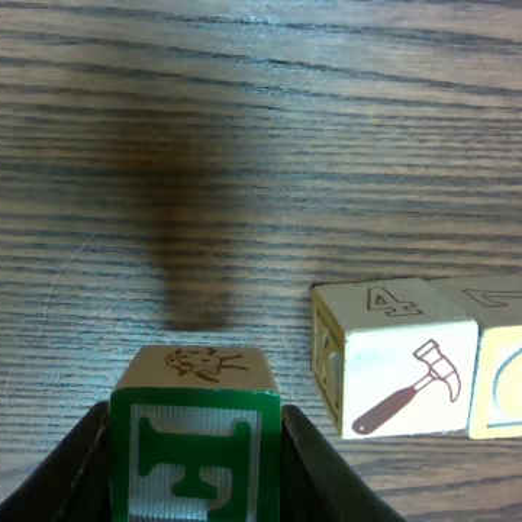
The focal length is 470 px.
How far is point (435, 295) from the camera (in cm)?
11.9
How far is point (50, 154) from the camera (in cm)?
12.0
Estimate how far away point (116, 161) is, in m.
0.120
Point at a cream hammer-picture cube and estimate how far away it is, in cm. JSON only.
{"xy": [395, 380], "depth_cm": 10.6}
